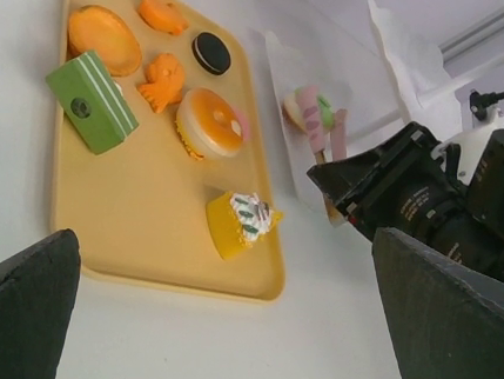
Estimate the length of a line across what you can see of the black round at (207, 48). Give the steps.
True size ≈ 4.6 cm
Edge pixels: (196, 37), (227, 69)
Size in the image = √((227 − 196)² + (69 − 37)²) = 45 px
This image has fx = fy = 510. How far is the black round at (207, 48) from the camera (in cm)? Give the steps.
Depth = focal length × true size ÷ size in the image = 510 × 4.6 ÷ 45 = 52.1 cm
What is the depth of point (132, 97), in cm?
42.3
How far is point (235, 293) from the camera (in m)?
0.41
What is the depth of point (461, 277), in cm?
10.4
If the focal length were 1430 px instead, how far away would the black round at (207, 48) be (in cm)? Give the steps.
Depth = focal length × true size ÷ size in the image = 1430 × 4.6 ÷ 45 = 146.2 cm
